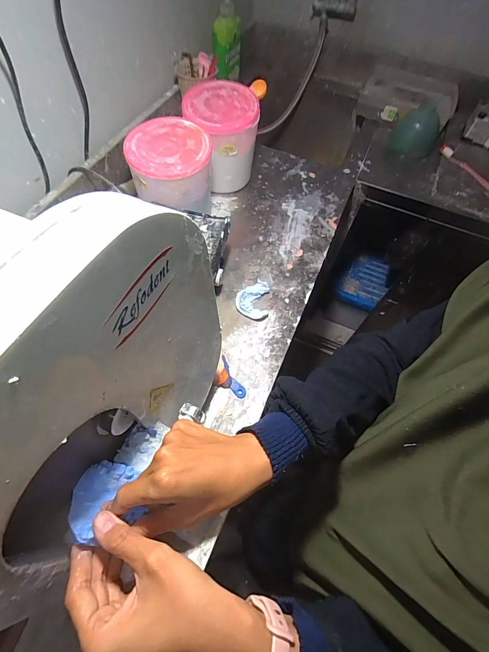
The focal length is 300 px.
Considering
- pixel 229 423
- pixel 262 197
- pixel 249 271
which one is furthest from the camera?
pixel 262 197

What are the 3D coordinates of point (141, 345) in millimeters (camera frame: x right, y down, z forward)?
(-78, 14, 228)

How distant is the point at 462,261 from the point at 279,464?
910 millimetres

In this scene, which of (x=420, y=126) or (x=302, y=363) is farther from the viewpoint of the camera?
(x=302, y=363)

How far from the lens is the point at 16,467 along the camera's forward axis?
15.8 cm

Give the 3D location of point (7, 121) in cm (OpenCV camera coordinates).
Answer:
(-36.7, -31.8, 46.8)

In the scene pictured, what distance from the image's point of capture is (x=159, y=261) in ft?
0.696

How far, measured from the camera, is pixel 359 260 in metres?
1.366

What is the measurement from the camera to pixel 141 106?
68.8 cm

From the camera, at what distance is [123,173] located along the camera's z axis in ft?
2.229

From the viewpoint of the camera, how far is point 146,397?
270 millimetres

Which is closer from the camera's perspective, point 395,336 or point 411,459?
point 411,459

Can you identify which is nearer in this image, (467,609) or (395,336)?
(467,609)

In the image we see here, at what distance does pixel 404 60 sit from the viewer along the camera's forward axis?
0.913m

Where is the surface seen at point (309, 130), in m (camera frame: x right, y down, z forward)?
(0.227, -0.685, 1.055)

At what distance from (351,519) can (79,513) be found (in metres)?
0.254

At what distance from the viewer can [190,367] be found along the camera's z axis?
0.346 meters

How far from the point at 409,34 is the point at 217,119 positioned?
74.0 cm

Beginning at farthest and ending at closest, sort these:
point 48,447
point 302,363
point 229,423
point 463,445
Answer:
point 302,363
point 229,423
point 463,445
point 48,447

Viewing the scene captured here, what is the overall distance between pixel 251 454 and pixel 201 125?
0.610 metres

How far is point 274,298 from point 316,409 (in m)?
0.340

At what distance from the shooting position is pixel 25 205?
21.22 inches

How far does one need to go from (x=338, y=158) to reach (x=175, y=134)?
31.33 inches
